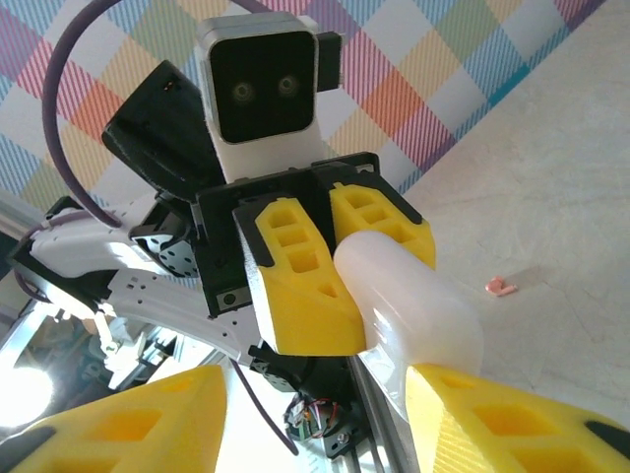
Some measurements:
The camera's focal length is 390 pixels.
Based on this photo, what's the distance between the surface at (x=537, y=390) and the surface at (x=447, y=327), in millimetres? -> My estimate is 339 mm.
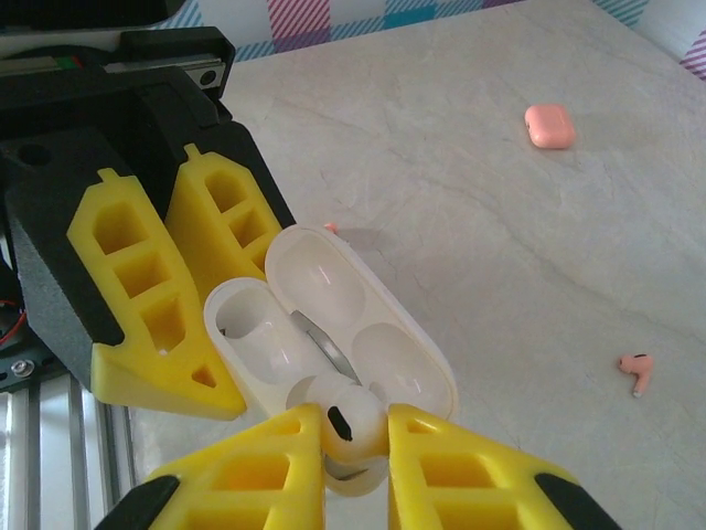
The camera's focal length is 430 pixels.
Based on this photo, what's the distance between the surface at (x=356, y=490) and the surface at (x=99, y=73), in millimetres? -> My estimate is 115 mm.
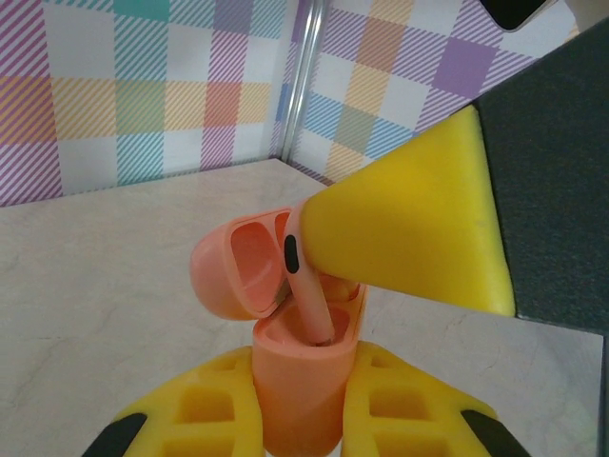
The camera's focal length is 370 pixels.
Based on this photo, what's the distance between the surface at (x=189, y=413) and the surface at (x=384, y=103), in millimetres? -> My estimate is 797 mm.
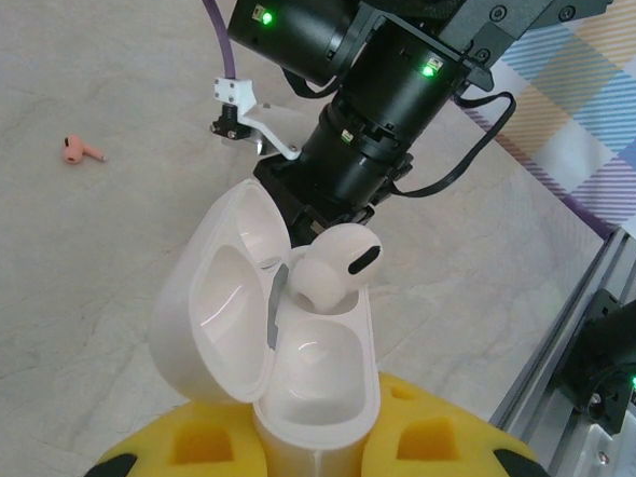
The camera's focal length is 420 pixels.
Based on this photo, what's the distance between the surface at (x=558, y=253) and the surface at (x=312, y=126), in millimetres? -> My estimate is 415 mm.
